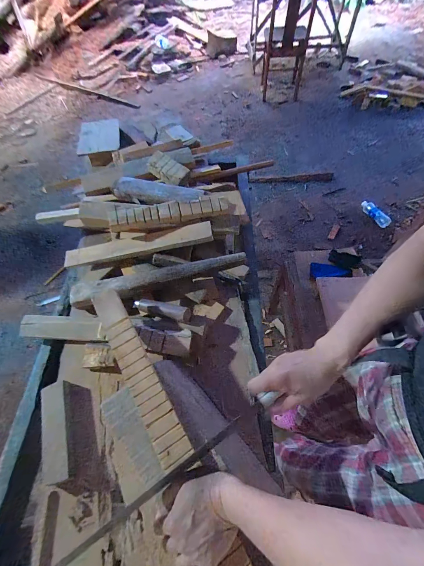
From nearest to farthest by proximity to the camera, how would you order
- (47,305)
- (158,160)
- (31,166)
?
(158,160), (47,305), (31,166)

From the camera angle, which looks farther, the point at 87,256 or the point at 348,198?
the point at 348,198

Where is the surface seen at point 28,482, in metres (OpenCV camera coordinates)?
(-0.349, 0.379, 0.482)

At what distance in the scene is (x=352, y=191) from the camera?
5.762 ft

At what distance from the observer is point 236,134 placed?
7.236ft

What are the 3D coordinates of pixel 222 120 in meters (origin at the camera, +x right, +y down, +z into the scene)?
(0.102, -1.515, 2.374)

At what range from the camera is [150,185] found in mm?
677

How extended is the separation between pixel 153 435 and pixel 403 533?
0.313m

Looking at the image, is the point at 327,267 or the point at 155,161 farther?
the point at 327,267

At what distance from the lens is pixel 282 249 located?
4.968 ft

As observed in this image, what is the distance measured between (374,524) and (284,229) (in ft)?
5.013

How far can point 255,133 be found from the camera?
2.228 metres

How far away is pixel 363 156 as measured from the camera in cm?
199.9

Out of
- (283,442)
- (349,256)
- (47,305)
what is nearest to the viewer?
(283,442)

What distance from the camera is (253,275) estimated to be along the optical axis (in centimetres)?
140.6

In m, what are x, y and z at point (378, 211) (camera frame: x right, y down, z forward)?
(1.056, -0.449, 1.605)

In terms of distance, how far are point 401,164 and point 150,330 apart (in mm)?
2314

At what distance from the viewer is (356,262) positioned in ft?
3.003

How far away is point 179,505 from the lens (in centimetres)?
32.6

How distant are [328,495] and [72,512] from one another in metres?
0.464

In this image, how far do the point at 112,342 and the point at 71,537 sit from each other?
30.4 centimetres

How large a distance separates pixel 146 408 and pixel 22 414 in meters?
0.327

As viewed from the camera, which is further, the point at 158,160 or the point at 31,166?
the point at 31,166
